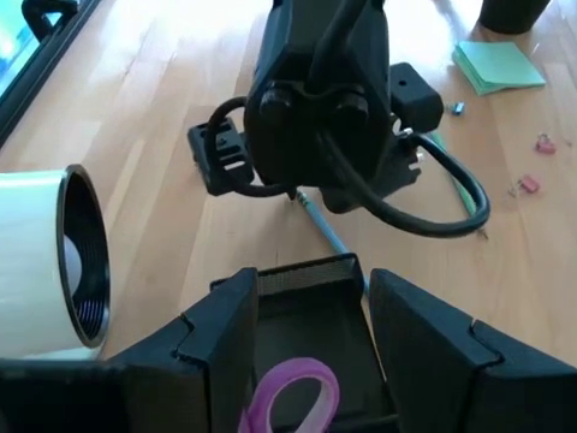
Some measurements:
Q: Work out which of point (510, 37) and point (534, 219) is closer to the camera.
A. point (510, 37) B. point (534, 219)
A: B.
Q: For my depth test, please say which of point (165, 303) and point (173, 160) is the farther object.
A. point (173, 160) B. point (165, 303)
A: A.
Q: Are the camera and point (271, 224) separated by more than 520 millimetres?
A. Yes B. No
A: B.
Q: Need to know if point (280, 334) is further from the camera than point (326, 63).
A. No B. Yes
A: B.
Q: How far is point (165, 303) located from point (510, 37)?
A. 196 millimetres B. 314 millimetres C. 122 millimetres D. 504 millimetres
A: D.
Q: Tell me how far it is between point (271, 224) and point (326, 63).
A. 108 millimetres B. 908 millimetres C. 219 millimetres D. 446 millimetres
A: C.
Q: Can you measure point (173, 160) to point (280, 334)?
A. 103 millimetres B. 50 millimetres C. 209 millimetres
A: C.
